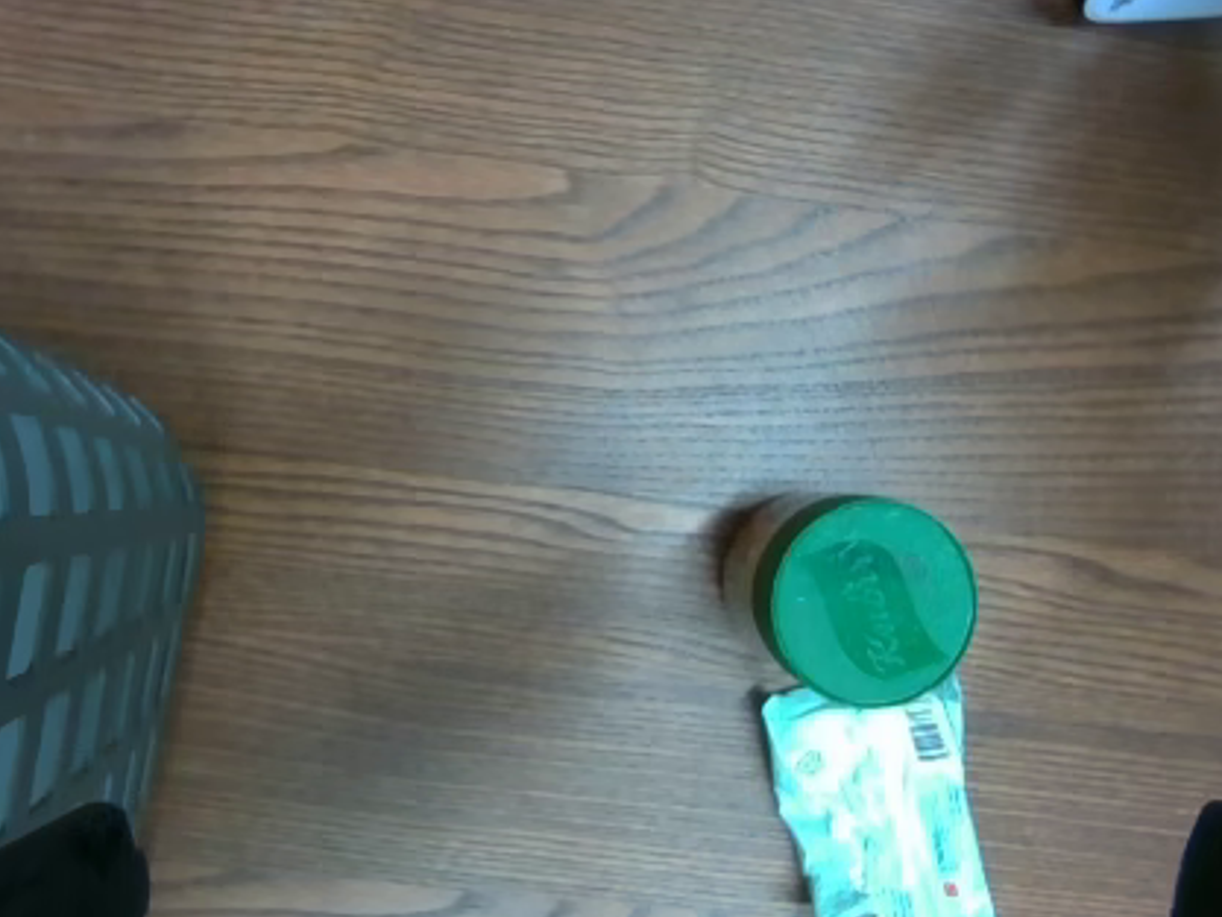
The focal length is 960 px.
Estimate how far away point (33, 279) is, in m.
0.36
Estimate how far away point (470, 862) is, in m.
0.38
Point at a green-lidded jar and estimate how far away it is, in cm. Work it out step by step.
Position in the image: (848, 578)
Endpoints: (851, 496), (851, 701)
Size in pixels = 701 - 496 = 205 px
True size ~ 6.3 cm
Distance = focal length * true size / size in pixels = 960 * 6.3 / 205 = 29.5 cm
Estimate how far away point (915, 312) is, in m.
0.38
